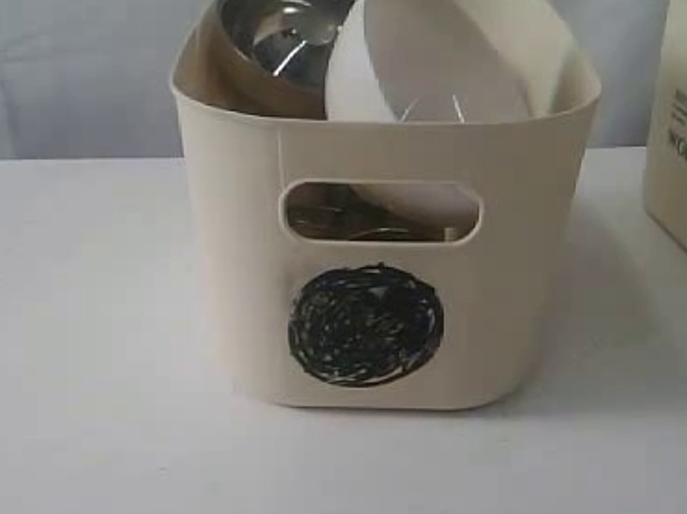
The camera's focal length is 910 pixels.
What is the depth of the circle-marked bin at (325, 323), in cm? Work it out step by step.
Actual size: about 15.7 cm
Opposite edges: (197, 235), (574, 184)
Size in pixels = sqrt((574 - 197)^2 + (235 - 184)^2) = 380 px
Depth = focal length * actual size / size in pixels = 910 * 15.7 / 380 = 37.6 cm
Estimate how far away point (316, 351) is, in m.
0.40
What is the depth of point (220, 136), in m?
0.35
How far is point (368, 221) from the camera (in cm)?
38.3
